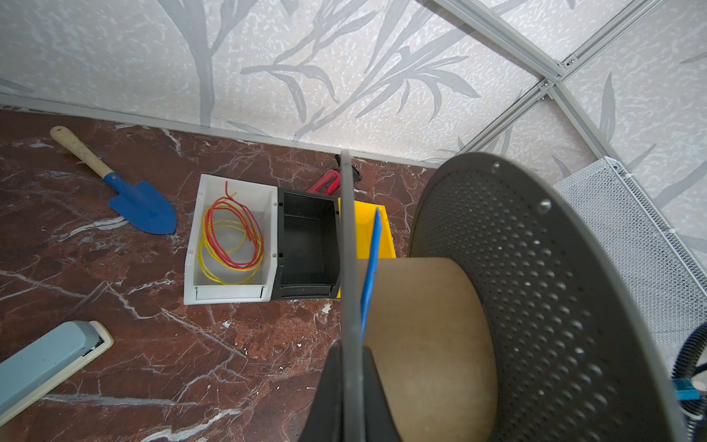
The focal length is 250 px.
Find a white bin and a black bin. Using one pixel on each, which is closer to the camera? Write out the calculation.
White bin: pixel (256, 197), depth: about 44.7 cm
Black bin: pixel (308, 214), depth: about 53.2 cm
Comparison: 44.7 < 53.2
Closer to the camera: white bin
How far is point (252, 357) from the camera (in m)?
0.39
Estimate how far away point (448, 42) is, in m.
0.53
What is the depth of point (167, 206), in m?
0.42
